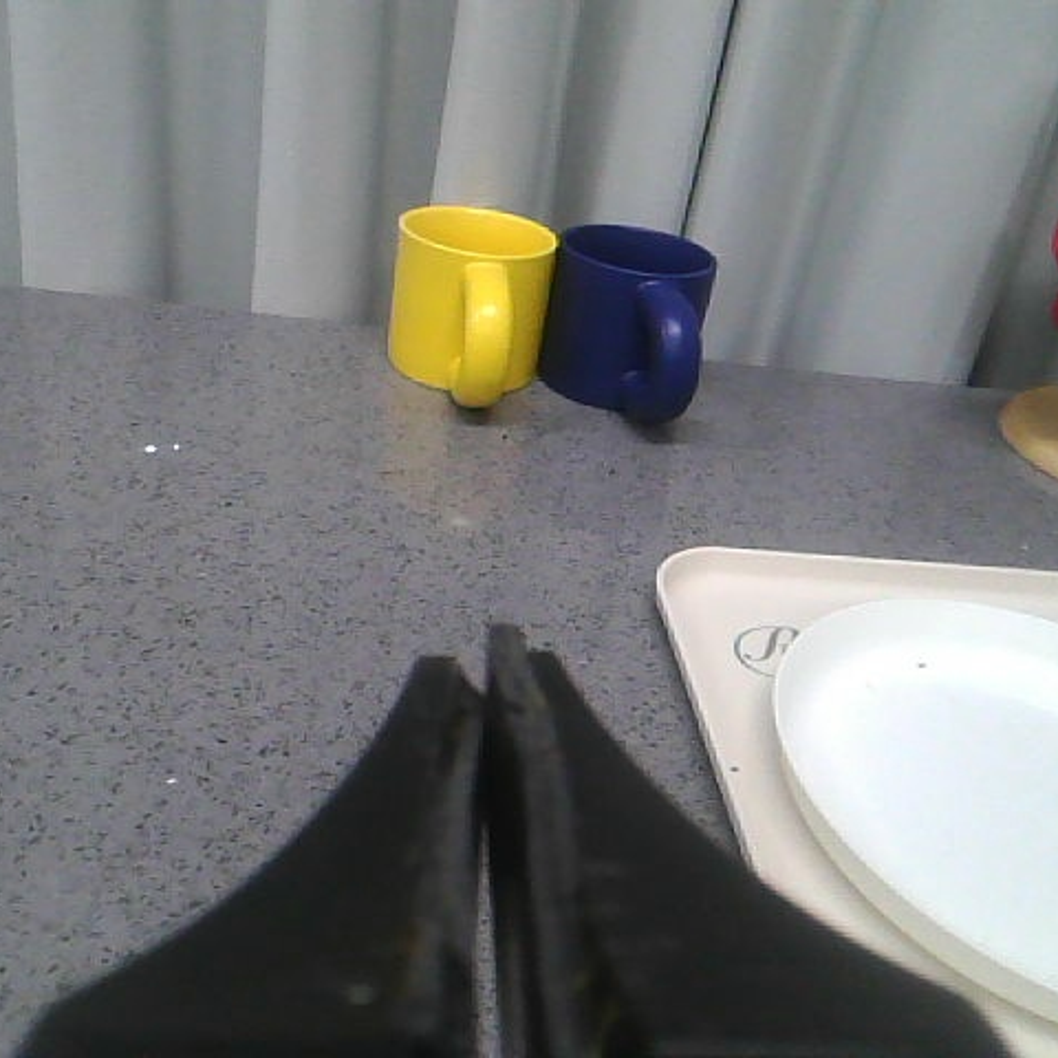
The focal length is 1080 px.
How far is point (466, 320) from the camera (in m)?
0.545
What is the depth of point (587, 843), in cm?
7.8
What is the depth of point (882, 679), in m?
0.412
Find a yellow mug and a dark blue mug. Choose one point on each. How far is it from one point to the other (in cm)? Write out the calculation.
Yellow mug: pixel (470, 265), depth ≈ 55.9 cm
Dark blue mug: pixel (622, 347), depth ≈ 58.2 cm
Offset across the image ≈ 9.1 cm
Depth offset = 58.2 - 55.9 = 2.3 cm
Total distance = √(offset across the image² + depth offset²) = √(9.1² + 2.3²) = 9.4 cm
